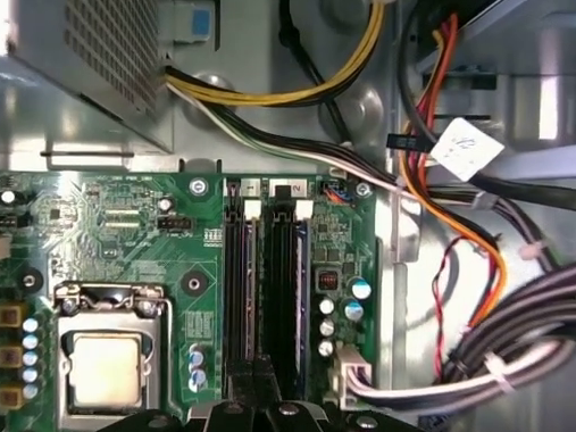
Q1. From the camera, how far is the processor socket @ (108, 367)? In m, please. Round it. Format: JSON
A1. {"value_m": 0.20}

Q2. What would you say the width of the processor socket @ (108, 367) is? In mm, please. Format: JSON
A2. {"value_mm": 31}

